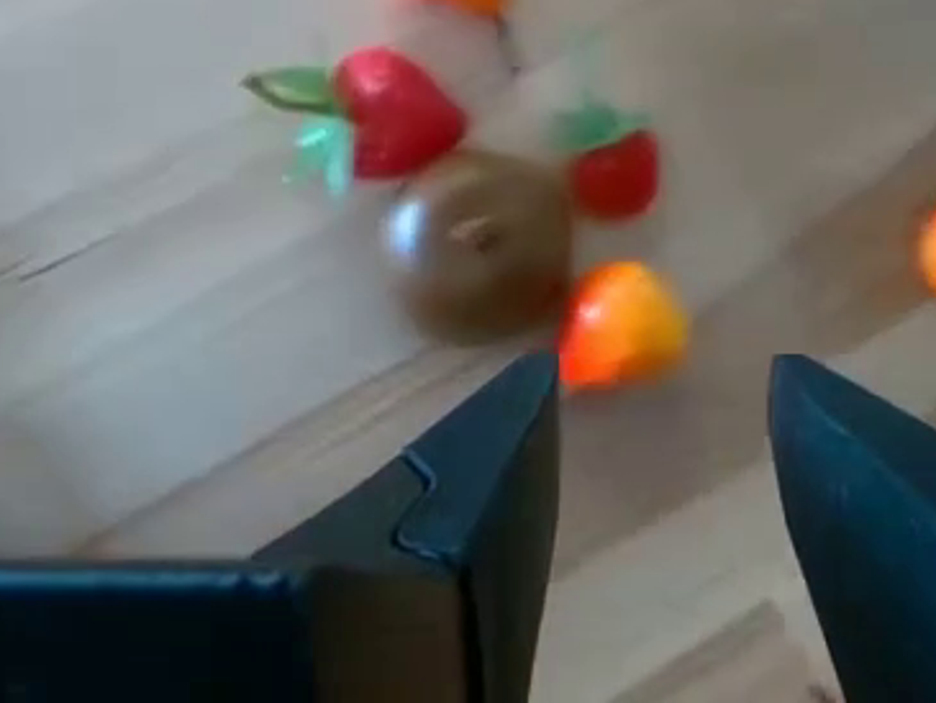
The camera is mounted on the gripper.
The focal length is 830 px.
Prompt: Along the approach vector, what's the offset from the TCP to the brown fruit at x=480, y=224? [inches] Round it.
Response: 3 in.

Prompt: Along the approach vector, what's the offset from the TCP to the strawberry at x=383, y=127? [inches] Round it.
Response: 4 in.

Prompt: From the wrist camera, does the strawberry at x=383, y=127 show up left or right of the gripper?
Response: Left.

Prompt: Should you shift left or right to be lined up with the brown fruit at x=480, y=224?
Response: Left.

